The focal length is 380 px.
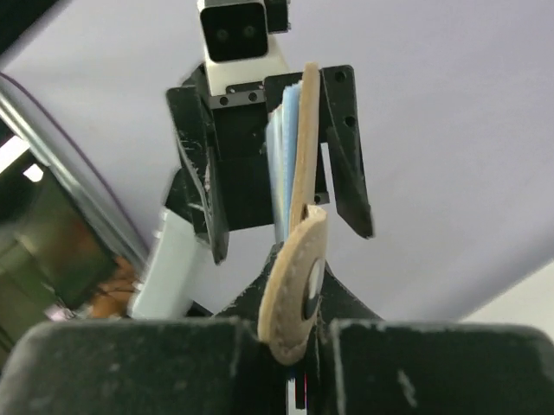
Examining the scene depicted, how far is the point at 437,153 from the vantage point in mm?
685

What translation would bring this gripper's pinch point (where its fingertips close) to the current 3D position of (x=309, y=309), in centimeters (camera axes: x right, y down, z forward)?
(-0.1, 0.5, -6.6)

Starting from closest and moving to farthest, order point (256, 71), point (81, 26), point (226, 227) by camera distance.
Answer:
point (226, 227) → point (256, 71) → point (81, 26)

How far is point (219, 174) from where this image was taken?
26.2cm

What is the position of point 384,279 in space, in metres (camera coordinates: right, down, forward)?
(0.220, 0.147, 0.746)

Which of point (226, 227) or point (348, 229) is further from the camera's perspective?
point (348, 229)

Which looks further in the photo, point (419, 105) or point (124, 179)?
point (124, 179)

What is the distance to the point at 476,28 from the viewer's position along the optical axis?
63.4 cm

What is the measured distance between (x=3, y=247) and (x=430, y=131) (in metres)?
4.745

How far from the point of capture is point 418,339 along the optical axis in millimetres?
32

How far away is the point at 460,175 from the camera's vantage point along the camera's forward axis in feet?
2.257

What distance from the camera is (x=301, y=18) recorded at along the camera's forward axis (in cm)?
66.6

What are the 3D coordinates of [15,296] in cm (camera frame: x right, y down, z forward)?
(-289.5, 99.6, 432.1)

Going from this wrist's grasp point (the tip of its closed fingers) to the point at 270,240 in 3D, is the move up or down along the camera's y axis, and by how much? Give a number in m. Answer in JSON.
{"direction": "down", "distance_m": 0.049}

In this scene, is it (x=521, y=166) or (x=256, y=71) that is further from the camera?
(x=521, y=166)

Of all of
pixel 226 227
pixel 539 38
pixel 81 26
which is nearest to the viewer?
pixel 226 227

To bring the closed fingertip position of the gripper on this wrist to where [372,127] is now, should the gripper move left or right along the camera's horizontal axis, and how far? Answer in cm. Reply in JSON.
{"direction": "right", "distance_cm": 17.1}

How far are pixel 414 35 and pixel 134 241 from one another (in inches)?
25.90

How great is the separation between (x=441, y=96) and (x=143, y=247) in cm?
64.6

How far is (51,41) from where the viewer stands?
0.719 metres

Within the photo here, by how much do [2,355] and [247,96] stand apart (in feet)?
17.951

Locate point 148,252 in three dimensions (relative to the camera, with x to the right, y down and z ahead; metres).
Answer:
(-0.259, 0.091, 0.776)

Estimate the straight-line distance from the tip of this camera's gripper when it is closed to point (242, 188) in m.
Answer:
0.123

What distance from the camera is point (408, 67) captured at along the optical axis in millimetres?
661

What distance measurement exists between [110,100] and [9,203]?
3.846m

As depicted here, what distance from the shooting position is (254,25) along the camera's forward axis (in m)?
0.251

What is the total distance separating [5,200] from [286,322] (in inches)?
177.88
